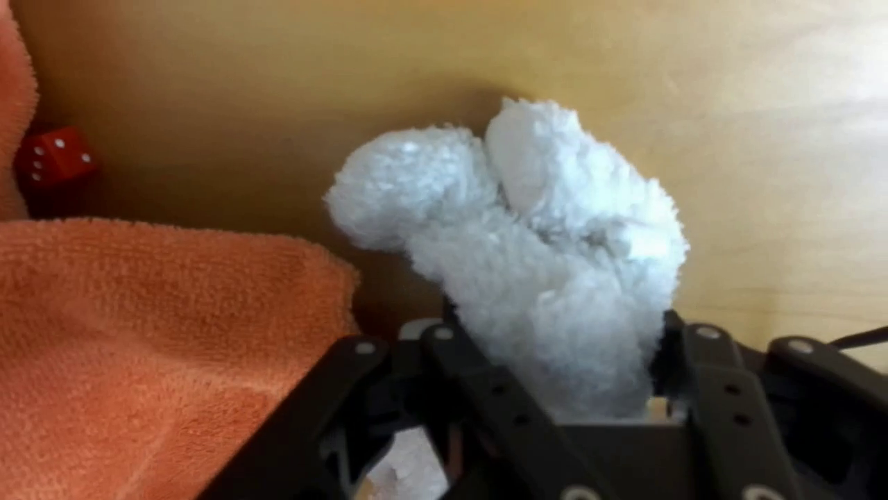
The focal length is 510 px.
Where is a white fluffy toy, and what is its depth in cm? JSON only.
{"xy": [514, 256], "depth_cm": 13.2}
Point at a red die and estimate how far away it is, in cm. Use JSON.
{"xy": [60, 156], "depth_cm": 16.9}
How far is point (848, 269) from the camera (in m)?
0.17
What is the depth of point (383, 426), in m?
0.12
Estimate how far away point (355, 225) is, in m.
0.15
